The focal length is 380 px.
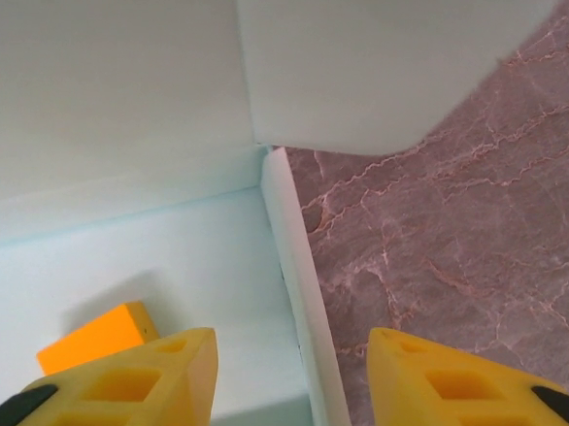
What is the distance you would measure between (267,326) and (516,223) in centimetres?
10.8

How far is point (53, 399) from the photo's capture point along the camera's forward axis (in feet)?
0.20

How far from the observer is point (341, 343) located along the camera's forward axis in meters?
0.14

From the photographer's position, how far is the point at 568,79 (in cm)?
16.4

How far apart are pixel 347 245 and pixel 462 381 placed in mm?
80

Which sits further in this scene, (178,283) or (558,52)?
(558,52)

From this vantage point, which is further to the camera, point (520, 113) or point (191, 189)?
point (520, 113)

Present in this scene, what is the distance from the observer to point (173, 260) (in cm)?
14.6

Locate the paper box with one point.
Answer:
(172, 254)

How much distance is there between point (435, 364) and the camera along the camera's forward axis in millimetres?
72

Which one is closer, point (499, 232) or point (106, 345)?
point (106, 345)

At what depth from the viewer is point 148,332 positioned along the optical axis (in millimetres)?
133

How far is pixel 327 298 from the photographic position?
14.5 cm

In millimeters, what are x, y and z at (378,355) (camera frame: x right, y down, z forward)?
(21, 31, 84)

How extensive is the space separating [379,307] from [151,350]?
0.09 metres

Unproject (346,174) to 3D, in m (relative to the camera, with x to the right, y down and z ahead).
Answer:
(0.025, -0.016, 0.153)

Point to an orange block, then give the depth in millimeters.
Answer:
(89, 340), 125 millimeters

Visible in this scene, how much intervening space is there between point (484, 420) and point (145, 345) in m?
0.06

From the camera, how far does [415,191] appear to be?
153 millimetres
